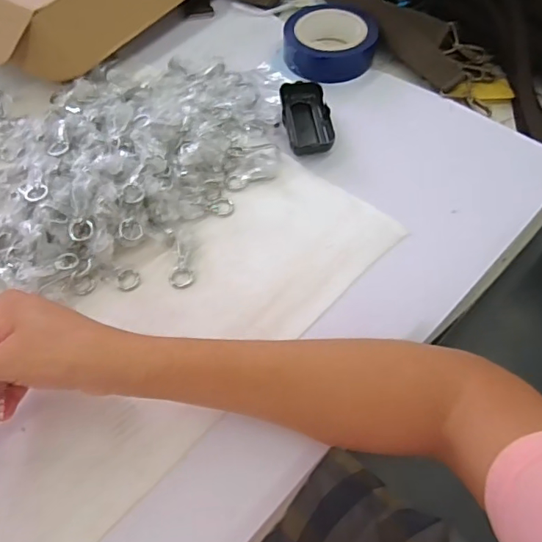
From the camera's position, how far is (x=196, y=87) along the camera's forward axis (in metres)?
0.582

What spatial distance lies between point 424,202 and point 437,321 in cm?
14.3

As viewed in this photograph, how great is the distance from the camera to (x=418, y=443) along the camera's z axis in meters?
0.344

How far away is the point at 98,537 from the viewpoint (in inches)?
13.90

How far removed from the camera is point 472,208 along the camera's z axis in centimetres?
51.5

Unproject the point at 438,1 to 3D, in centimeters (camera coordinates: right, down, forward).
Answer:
(21.7, -35.2, 64.8)

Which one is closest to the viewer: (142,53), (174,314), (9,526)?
(9,526)

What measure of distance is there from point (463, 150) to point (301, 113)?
0.190 m

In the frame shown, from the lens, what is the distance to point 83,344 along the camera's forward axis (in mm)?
330

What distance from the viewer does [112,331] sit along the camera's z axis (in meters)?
0.339

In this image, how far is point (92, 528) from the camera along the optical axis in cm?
35.6

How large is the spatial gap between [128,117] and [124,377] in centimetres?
31.2

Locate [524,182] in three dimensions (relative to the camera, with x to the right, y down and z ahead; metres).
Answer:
(0.260, -0.092, 0.521)

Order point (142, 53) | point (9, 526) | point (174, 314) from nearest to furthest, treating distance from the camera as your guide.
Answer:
point (9, 526), point (174, 314), point (142, 53)

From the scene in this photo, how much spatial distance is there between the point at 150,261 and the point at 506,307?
1213mm

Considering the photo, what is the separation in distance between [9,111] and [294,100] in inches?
14.00

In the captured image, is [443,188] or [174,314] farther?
[443,188]

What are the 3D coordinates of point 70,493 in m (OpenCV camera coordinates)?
(-0.152, 0.168, 0.369)

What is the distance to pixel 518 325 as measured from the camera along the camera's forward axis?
1382 mm

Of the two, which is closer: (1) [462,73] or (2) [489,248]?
(2) [489,248]

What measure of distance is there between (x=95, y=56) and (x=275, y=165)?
10.97 inches

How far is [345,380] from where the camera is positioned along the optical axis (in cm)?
35.3

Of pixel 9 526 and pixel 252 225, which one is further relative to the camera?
pixel 252 225
